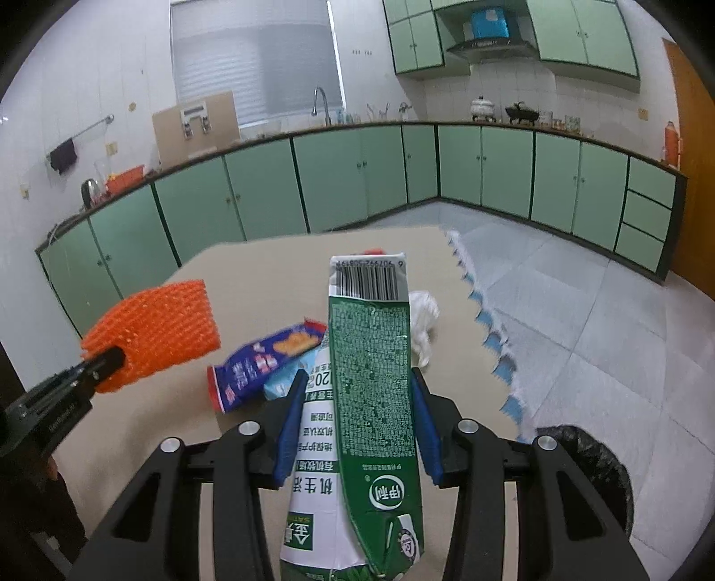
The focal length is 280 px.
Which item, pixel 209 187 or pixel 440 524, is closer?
pixel 440 524

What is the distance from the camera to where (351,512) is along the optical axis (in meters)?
0.070

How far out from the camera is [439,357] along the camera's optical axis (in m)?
0.234

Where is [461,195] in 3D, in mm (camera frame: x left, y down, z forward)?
(-916, -974, 2168)

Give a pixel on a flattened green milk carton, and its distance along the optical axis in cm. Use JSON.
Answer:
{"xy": [371, 380], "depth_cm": 10.2}

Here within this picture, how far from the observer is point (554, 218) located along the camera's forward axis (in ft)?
5.081

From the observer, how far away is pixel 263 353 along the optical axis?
231mm

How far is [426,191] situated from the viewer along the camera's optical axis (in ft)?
7.450

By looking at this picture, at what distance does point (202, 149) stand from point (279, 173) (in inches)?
21.59

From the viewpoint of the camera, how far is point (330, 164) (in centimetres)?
164.9

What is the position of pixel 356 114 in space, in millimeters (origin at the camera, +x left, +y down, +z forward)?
(16, -1738, 2070)

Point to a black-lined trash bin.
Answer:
(590, 474)

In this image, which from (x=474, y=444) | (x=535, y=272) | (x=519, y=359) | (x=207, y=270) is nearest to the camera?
(x=474, y=444)

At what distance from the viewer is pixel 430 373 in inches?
8.71

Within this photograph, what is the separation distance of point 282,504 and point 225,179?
1620 mm

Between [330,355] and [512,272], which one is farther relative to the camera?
[512,272]

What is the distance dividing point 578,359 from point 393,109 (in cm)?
263.5

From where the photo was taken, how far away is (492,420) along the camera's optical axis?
0.569ft

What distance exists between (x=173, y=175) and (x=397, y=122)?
1.649 metres
